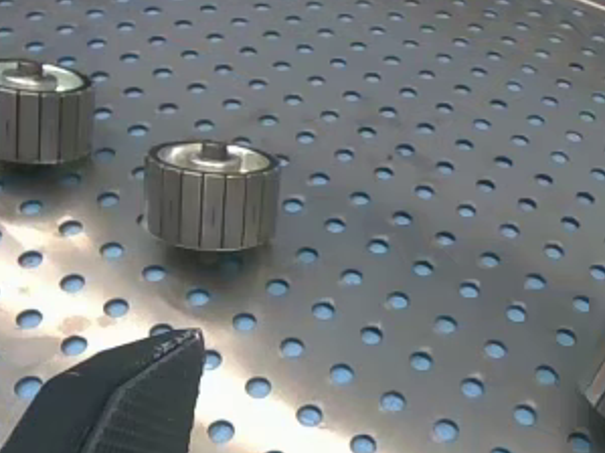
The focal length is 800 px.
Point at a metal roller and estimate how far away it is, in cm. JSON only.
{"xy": [207, 189], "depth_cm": 22.3}
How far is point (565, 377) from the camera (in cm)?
23.7
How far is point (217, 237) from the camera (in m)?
0.229
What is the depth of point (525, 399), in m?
0.229
